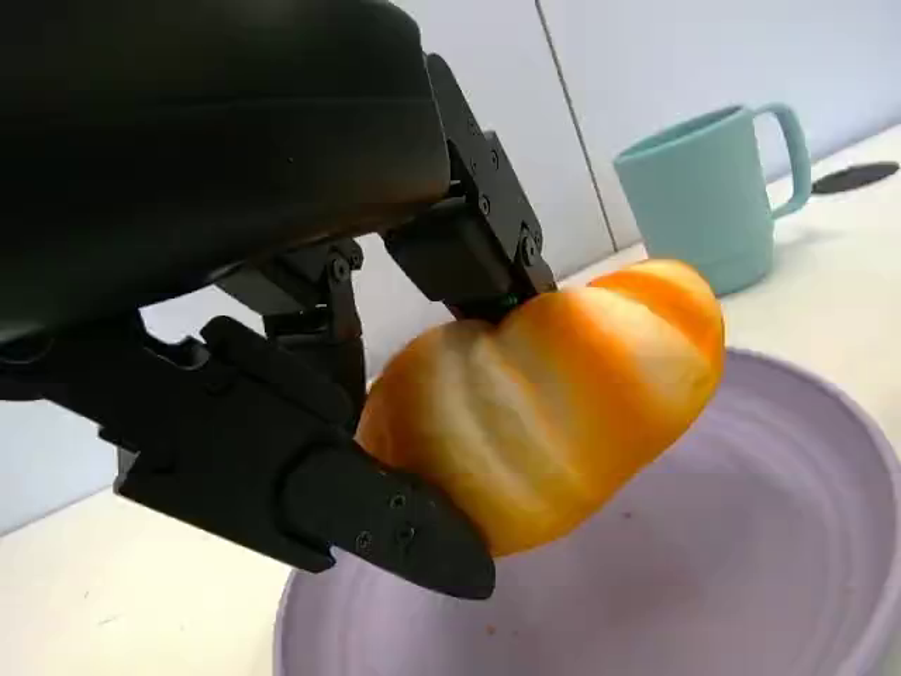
How wide is the mug near 693,182 from the gripper's point of view (centimetres)?
Answer: Approximately 11.1 cm.
